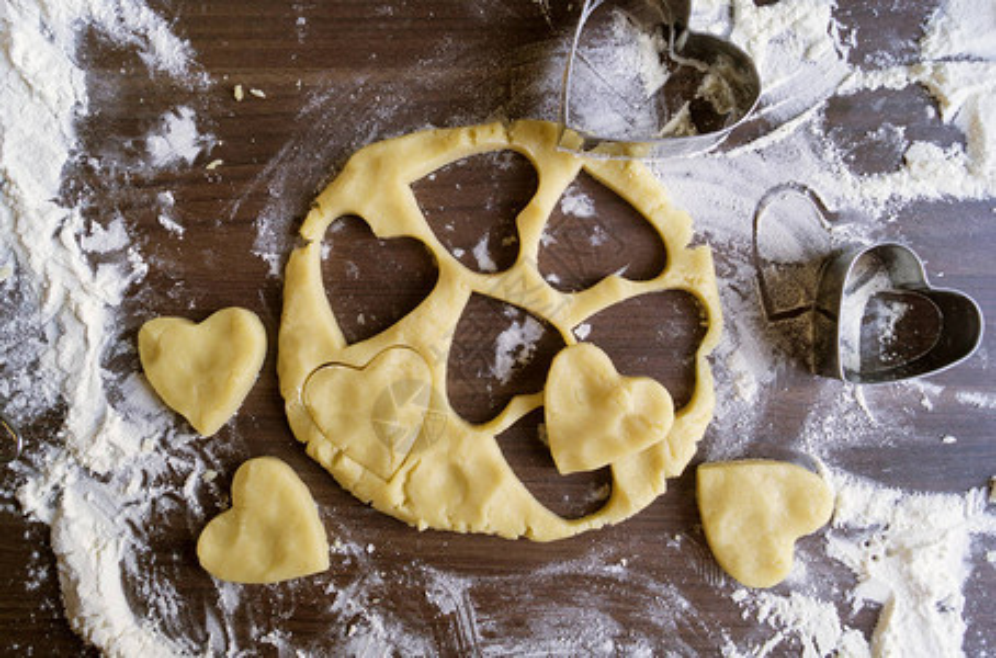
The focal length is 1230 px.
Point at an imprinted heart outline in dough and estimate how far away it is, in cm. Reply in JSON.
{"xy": [376, 411], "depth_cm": 56.2}
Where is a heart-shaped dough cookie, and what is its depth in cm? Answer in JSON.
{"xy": [760, 516], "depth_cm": 56.7}
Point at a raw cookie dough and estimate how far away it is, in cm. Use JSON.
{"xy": [459, 446], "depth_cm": 56.4}
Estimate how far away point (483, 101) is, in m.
0.572
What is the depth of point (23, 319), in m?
0.574
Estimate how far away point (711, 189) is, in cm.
57.5
